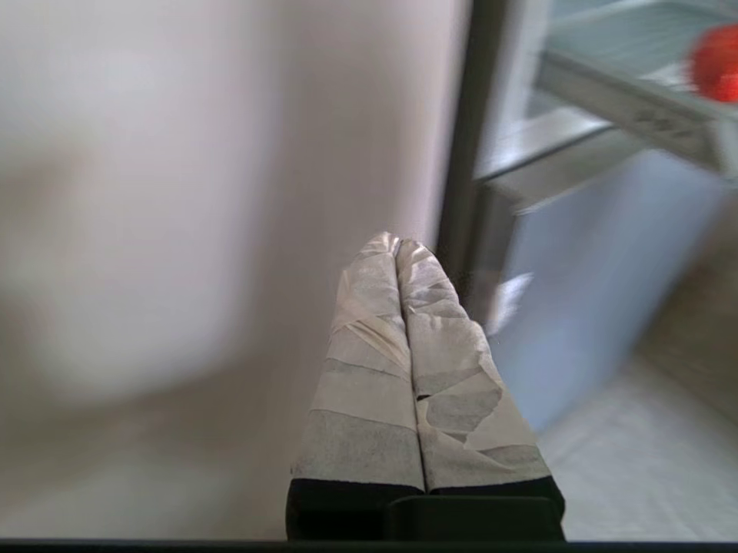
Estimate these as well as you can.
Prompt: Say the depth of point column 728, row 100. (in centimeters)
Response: 49.4 centimeters

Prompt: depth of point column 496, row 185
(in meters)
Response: 0.505 meters

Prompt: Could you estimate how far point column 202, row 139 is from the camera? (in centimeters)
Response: 32.1 centimeters

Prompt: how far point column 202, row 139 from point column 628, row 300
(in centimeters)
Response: 82.3 centimeters

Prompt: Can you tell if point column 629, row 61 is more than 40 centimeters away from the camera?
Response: yes

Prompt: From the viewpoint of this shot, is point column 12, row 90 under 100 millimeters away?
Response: no

